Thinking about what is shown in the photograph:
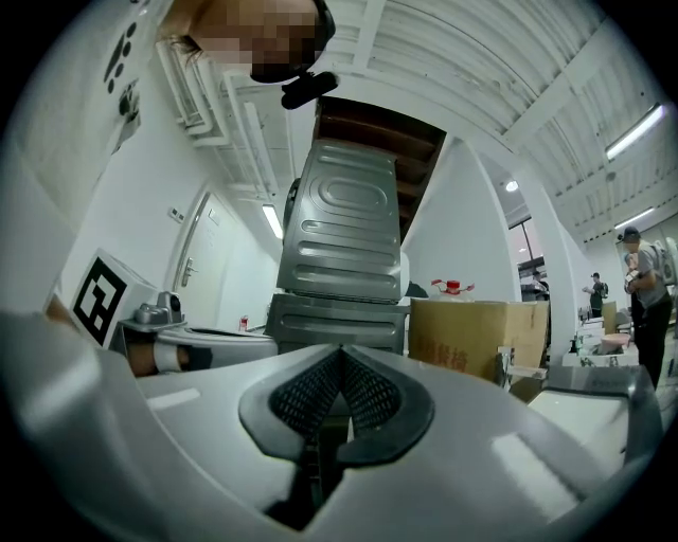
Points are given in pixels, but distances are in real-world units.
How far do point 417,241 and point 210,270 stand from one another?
2.69 metres

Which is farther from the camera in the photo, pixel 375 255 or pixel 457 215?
pixel 457 215

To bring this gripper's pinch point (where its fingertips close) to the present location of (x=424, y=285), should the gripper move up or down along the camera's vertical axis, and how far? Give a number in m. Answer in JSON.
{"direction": "down", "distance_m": 0.127}

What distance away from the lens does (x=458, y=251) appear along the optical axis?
1142 millimetres

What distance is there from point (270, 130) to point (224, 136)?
50.6cm

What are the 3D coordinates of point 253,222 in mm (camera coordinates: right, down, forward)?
(-1785, -906, 2935)

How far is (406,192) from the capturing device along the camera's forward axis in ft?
5.12

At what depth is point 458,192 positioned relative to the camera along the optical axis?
1.16m

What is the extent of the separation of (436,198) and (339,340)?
165.6 cm

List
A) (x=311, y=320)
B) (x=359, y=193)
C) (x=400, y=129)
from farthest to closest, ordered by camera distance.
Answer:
(x=400, y=129), (x=359, y=193), (x=311, y=320)

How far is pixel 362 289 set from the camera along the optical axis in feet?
1.89

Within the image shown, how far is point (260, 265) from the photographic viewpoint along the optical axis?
361.1cm

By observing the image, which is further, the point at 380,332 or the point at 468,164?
the point at 468,164

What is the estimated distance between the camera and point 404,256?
670mm

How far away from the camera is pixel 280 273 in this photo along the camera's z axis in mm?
536

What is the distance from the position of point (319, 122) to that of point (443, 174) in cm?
129.6

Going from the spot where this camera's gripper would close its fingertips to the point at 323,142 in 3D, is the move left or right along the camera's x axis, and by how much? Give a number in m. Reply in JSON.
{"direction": "left", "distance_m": 0.092}

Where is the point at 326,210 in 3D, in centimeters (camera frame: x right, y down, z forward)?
(-6.2, -23.4, 62.7)

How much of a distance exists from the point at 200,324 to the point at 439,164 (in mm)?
3486

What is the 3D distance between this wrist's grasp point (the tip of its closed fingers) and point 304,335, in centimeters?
44.9

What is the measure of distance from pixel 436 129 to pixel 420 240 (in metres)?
1.18

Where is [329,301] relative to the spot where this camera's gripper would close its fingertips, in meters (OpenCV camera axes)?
(-0.035, 0.063, 0.437)

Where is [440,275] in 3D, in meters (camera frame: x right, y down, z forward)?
(0.885, 0.074, 1.319)

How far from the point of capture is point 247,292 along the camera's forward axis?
309.2cm

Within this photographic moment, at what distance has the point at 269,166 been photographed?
1.59 m

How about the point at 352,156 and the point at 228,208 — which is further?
the point at 228,208

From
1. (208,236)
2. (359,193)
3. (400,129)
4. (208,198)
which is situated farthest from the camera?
(208,236)
